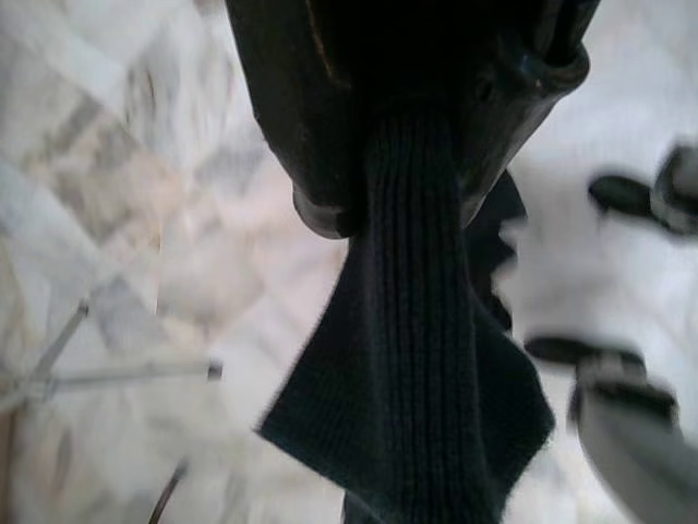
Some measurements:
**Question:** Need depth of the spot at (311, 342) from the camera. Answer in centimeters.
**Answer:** Approx. 7.6 cm.

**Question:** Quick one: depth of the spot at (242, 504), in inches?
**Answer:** Approx. 39.6 in.

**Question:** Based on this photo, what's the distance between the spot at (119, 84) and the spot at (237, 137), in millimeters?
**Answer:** Approx. 300 mm.

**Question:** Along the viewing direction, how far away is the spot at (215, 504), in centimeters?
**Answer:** Approx. 103.1 cm.

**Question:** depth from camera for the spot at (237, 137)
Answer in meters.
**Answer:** Approx. 0.867 m.

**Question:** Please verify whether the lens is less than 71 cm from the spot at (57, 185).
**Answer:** No.

